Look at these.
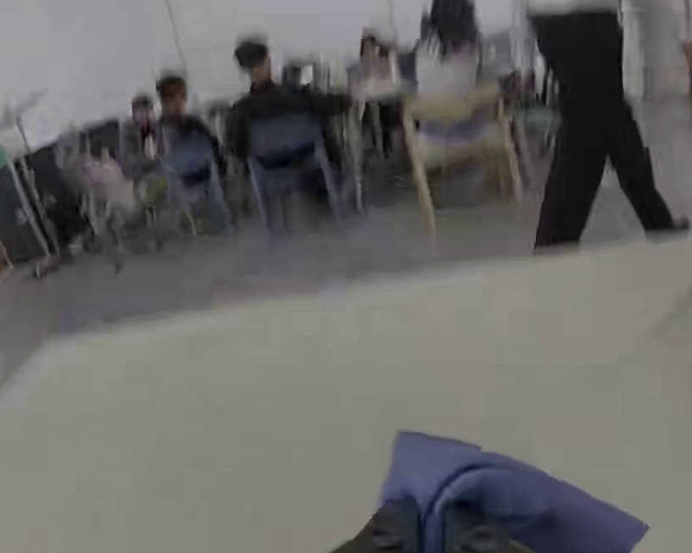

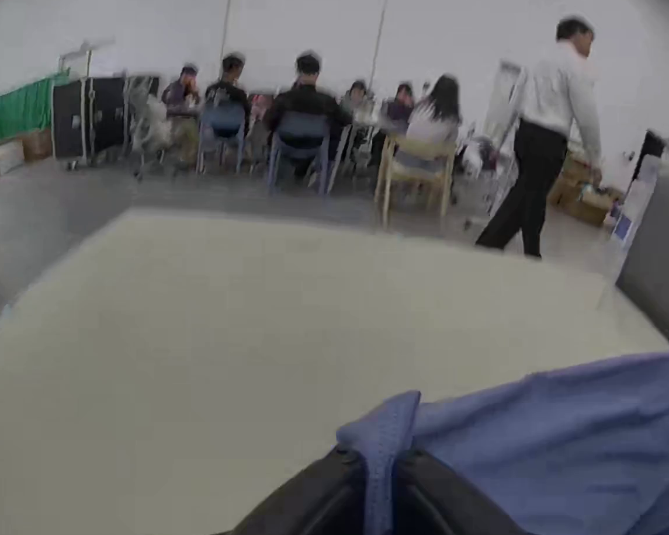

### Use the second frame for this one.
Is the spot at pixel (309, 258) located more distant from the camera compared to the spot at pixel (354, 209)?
no

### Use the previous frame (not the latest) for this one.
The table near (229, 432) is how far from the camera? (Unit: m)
0.79 m, roughly.

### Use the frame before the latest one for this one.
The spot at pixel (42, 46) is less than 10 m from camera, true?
yes

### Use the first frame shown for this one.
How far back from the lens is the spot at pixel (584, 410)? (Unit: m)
The camera is 0.59 m from the spot at pixel (584, 410).

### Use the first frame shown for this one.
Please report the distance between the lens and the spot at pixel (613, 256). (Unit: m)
0.91 m or so.

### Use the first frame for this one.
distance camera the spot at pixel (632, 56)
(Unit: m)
Roughly 4.73 m from the viewpoint.

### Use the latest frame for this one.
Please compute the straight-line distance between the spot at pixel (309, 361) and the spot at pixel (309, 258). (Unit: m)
Close to 0.40 m.

